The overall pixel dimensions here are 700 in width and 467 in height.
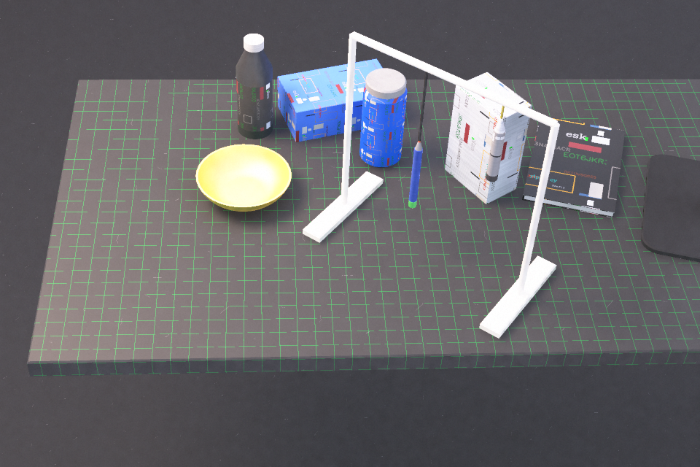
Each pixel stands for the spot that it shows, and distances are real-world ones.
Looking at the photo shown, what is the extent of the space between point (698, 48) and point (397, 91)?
1895 millimetres

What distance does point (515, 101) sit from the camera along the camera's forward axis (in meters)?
1.621

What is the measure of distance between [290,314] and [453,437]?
0.846 meters

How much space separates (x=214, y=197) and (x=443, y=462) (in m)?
0.836

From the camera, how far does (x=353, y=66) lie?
1.497 metres

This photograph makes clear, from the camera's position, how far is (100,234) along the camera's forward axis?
1.621 m

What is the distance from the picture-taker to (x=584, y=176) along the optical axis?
1.738m

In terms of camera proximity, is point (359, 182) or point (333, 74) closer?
point (359, 182)

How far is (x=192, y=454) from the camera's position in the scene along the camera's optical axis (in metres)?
2.214

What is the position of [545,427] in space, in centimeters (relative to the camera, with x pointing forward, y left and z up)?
(229.5, -39.0, -38.7)

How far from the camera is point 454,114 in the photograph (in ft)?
5.489

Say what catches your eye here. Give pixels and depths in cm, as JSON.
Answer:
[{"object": "box", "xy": [321, 100], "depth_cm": 176.6}]

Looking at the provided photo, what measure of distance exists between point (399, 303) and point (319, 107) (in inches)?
14.49

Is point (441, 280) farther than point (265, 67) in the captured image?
No

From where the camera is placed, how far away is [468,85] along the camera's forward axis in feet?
4.581

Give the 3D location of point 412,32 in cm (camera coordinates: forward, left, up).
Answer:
(326.8, -17.8, 57.2)

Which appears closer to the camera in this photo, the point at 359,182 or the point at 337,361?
the point at 337,361

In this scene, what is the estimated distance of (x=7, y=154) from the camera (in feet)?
9.243
